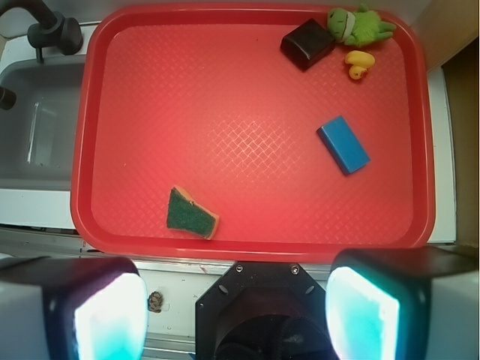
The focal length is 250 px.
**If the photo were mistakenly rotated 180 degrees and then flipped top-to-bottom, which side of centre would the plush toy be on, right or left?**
left

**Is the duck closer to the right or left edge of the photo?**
right

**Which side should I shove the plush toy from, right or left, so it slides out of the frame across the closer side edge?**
left

